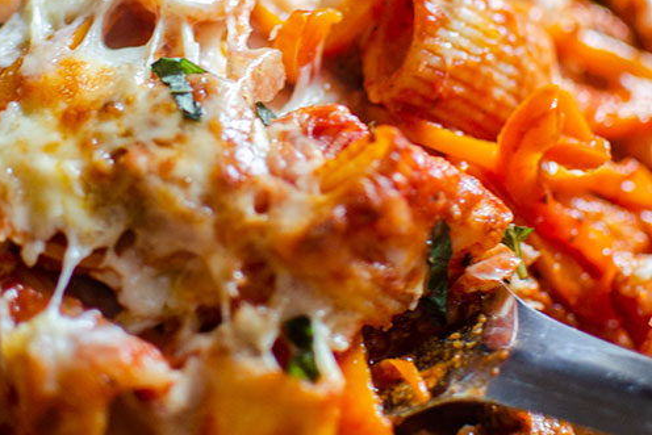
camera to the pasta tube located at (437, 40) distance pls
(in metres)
About 0.275 m.
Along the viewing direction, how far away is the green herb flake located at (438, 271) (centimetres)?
Depth: 25.8 cm.
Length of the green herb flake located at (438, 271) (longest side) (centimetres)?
I'd say 1.5 cm.
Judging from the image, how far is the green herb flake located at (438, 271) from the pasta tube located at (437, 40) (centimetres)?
Around 3.8 cm, point to point.
